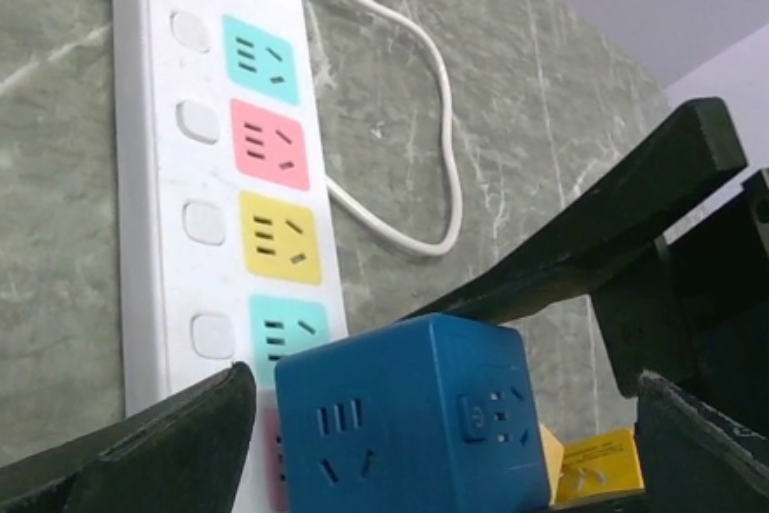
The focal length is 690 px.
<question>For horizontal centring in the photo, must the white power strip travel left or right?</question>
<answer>right</answer>
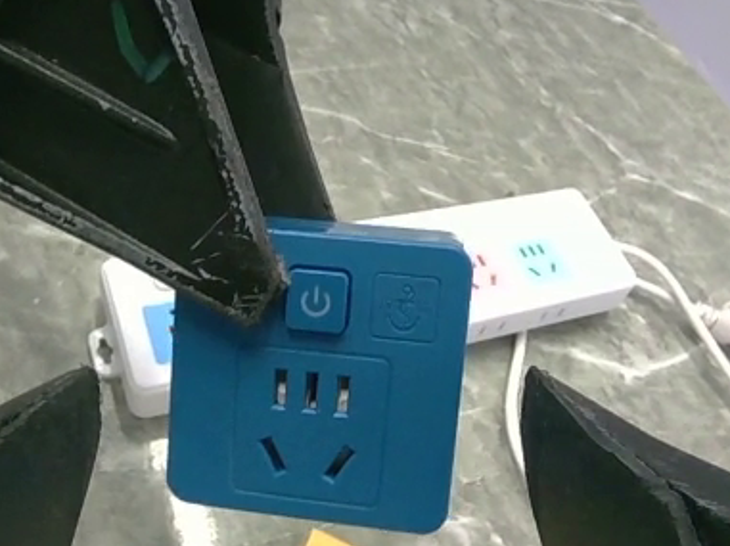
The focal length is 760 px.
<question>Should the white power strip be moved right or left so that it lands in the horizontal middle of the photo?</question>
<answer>left</answer>
